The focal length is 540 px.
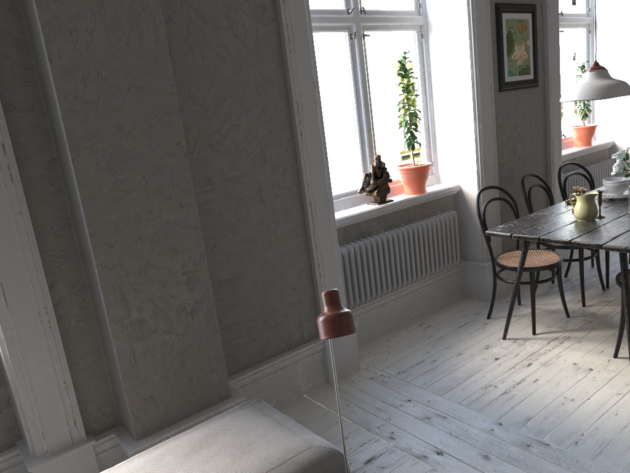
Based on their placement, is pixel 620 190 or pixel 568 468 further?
pixel 620 190

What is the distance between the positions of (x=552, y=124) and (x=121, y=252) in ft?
11.9

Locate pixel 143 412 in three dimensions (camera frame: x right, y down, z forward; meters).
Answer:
(-0.84, 0.76, 2.35)

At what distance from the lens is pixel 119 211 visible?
86.4 inches

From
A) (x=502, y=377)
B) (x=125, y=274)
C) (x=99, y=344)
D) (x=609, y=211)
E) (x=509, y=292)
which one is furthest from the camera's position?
(x=509, y=292)

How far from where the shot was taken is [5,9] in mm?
2046

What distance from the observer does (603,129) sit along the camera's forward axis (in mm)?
5662

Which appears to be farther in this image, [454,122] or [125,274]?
[454,122]

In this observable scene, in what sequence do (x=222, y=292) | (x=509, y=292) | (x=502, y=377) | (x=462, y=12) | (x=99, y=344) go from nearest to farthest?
(x=99, y=344) → (x=222, y=292) → (x=502, y=377) → (x=462, y=12) → (x=509, y=292)

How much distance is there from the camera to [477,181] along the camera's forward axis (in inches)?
157

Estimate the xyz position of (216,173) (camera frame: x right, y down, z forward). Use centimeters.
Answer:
(-60, -30, 266)

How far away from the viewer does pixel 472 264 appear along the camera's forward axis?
164 inches

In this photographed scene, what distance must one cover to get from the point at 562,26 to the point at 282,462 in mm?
4931

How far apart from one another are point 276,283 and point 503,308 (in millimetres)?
1898

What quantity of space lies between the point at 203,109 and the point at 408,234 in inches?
70.6

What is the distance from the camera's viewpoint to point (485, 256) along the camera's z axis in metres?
4.11

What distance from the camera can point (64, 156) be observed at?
2119 mm

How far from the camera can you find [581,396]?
2.79 metres

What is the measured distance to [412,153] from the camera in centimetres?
389

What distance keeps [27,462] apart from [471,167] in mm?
3188

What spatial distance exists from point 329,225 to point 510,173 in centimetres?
184

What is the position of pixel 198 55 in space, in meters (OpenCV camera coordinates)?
(-0.65, -0.84, 2.54)

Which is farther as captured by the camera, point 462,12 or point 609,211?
point 462,12
